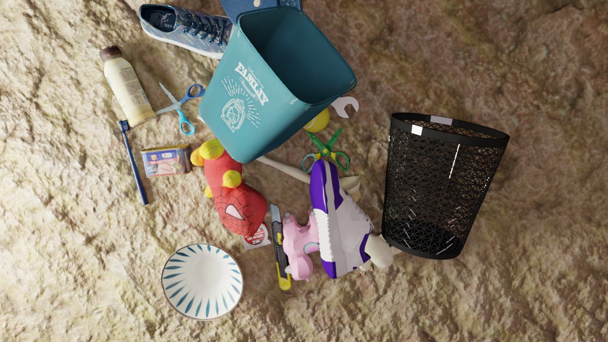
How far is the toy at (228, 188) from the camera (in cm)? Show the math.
Edges: (198, 147), (256, 231)
True size across the view ≈ 21.3 cm
Size in the image = sqrt((256 - 198)^2 + (231 - 147)^2) = 102 px
Focal length ≈ 440 px
Depth = focal length * true size / size in the image = 440 * 21.3 / 102 = 91.9 cm
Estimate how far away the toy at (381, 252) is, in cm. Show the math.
Edges: (385, 240), (359, 273)
True size across the view ≈ 9.2 cm
Size in the image = sqrt((385 - 359)^2 + (273 - 240)^2) = 42 px
Depth = focal length * true size / size in the image = 440 * 9.2 / 42 = 96.4 cm
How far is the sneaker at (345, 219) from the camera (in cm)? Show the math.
Edges: (322, 159), (342, 275)
True size across the view ≈ 23.6 cm
Size in the image = sqrt((342 - 322)^2 + (275 - 159)^2) = 118 px
Depth = focal length * true size / size in the image = 440 * 23.6 / 118 = 88.0 cm
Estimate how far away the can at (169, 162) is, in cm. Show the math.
Edges: (143, 163), (190, 158)
True size across the view ≈ 9.9 cm
Size in the image = sqrt((190 - 143)^2 + (163 - 158)^2) = 47 px
Depth = focal length * true size / size in the image = 440 * 9.9 / 47 = 92.7 cm
